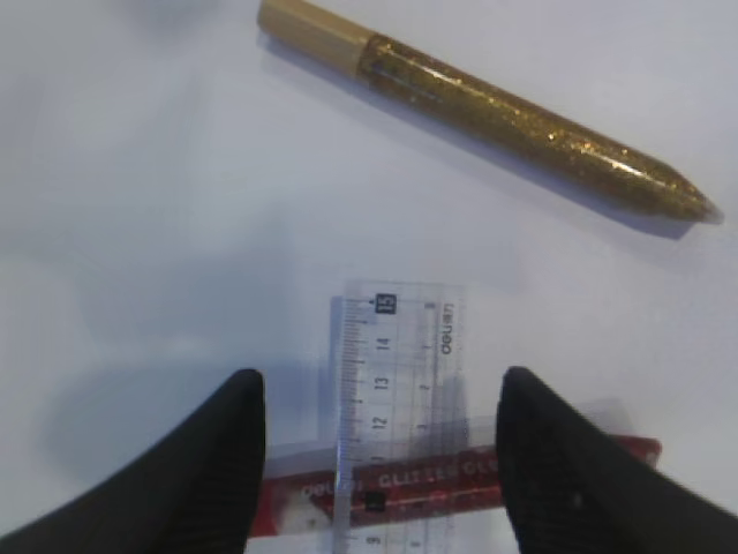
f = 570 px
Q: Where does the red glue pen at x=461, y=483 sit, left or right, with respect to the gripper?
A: I'd say right.
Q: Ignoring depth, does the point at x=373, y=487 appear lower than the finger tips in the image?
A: Yes.
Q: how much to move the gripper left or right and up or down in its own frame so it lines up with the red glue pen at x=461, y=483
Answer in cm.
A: You'd move 2.1 centimetres right and 3.4 centimetres down.
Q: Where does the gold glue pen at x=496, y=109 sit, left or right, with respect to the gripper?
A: I'd say right.
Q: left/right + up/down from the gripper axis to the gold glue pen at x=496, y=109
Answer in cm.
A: Move 3.1 centimetres right and 5.6 centimetres up.
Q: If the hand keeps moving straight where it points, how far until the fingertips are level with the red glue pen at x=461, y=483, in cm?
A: The red glue pen at x=461, y=483 is 1.5 centimetres ahead.
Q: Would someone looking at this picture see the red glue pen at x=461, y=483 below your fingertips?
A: Yes.
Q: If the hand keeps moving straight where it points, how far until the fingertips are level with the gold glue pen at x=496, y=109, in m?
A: I'd say 0.052 metres.
